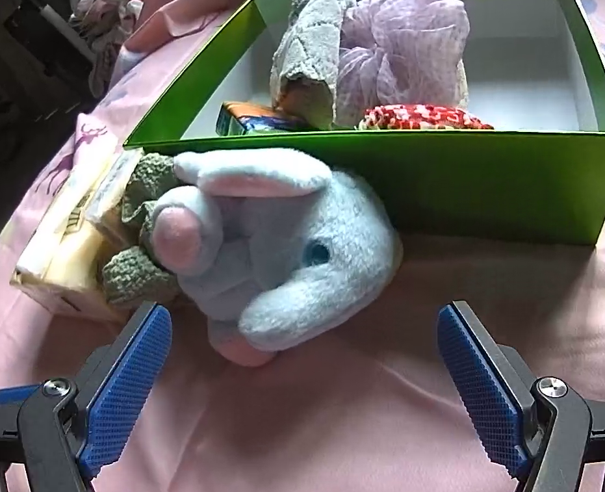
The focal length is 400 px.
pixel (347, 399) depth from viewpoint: 0.17 m
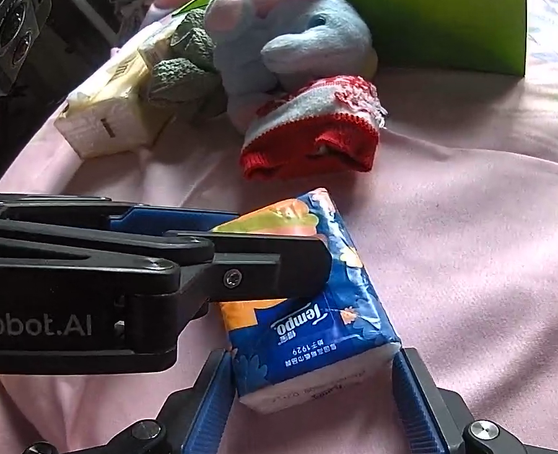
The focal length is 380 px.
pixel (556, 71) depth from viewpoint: 0.19 m
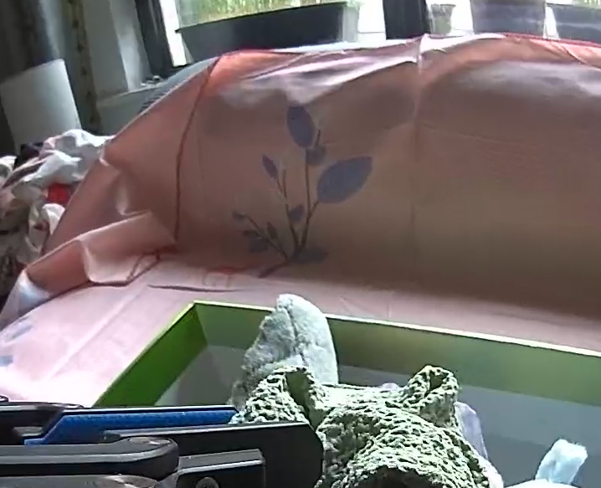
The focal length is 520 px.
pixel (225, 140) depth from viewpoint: 0.56 m
